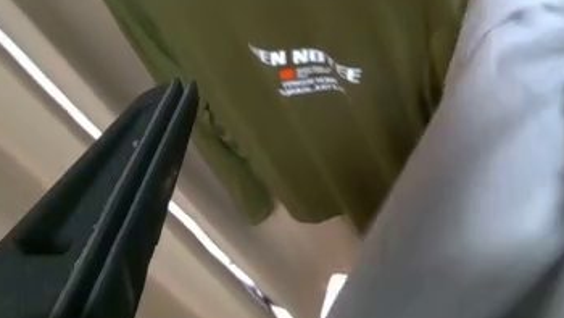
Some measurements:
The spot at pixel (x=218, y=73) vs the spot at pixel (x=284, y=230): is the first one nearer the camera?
yes
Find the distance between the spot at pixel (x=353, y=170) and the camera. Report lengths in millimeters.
717
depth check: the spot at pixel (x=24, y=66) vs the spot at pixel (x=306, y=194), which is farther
spot at pixel (x=306, y=194)
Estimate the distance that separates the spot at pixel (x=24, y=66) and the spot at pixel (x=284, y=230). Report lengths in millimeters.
548
